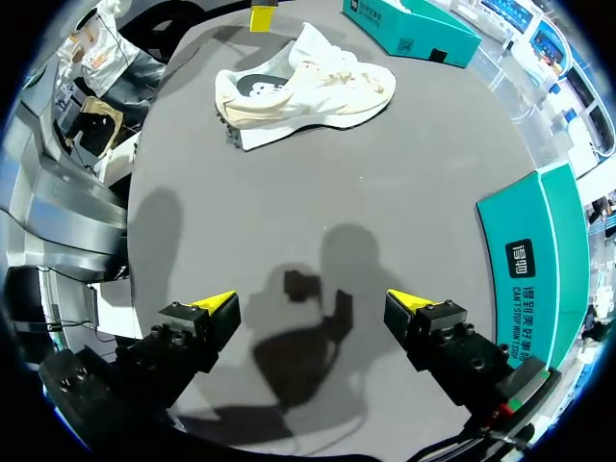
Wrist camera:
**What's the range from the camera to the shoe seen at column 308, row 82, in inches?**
8.3 inches.

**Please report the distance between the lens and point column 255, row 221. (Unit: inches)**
10.4 inches.

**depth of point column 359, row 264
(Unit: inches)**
9.8 inches.

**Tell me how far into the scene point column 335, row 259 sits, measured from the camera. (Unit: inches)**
9.9 inches.

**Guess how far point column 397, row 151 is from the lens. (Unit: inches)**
11.2 inches.

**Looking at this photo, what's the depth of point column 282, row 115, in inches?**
9.6 inches.

